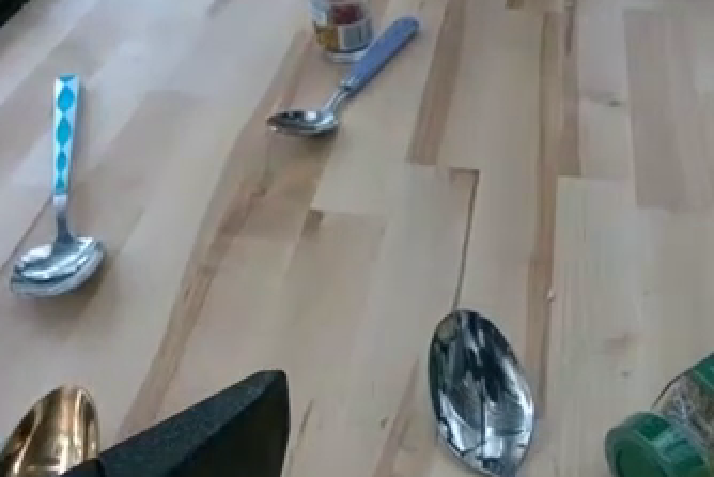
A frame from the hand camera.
**Question:** Which side of the frame, right or left, holds the green spice jar? Format: JSON
**Answer:** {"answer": "right"}

**Question:** From the camera's view, to sweep the green spice jar away from the gripper, do you sweep to the right? Format: JSON
**Answer:** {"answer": "yes"}

